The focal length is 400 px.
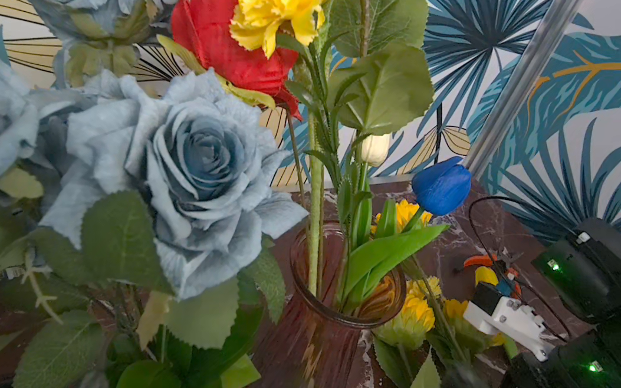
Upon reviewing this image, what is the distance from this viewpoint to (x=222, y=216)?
14.8cm

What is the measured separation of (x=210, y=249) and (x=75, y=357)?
0.137 meters

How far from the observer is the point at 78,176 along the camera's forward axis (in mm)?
136

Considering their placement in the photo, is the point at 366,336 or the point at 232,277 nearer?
the point at 232,277

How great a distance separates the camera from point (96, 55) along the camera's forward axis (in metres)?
0.243

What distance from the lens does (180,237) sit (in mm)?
134

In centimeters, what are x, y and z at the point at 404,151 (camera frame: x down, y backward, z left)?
(-8.7, -86.3, -19.7)

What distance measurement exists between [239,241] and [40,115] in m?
0.095

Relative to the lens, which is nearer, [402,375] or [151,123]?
[151,123]

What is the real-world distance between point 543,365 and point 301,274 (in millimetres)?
252

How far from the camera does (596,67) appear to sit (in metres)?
0.742

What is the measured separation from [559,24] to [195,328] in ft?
2.880

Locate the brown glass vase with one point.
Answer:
(315, 342)

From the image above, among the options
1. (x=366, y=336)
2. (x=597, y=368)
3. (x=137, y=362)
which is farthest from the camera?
(x=366, y=336)

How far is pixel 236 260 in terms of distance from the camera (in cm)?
14.7

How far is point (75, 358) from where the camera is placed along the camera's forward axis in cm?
21.7

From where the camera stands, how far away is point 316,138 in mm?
262

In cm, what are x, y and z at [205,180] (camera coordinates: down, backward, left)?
(-0.5, -14.9, 4.1)
